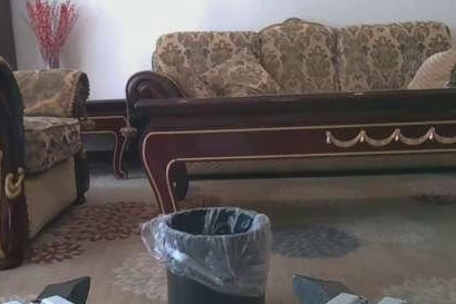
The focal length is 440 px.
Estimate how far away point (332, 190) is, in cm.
229.8
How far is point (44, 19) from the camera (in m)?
3.236
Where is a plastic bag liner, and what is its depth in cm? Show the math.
Location: (216, 247)
Edges: (152, 251), (269, 251)
Apparent span = 269 - 152 = 117 px
Real span ≈ 24.3 cm
Distance from the camera = focal length * real span / apparent span = 440 * 24.3 / 117 = 91.4 cm
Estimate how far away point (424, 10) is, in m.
3.250
